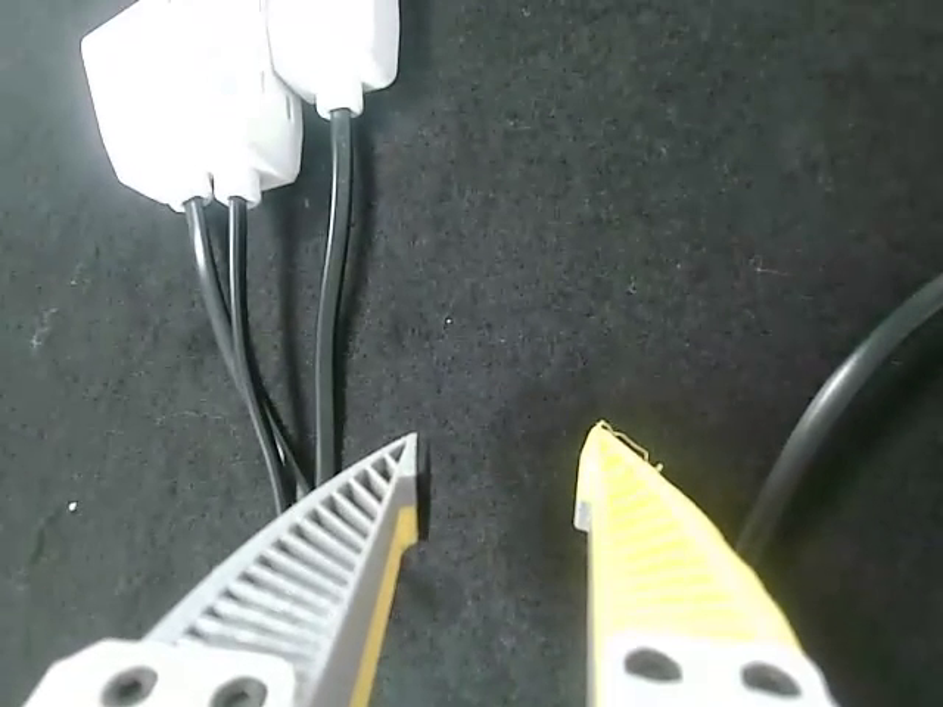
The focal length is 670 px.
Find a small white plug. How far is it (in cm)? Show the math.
Pixel: (335, 47)
Endpoints: (273, 59), (397, 59)
Size in the image = 397 - 273 = 124 px
Physical size ~ 3.0 cm
Depth = focal length * physical size / size in the image = 670 * 3.0 / 124 = 16.2 cm
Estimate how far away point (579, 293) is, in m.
0.151
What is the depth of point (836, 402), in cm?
12.8
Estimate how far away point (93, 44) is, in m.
0.174
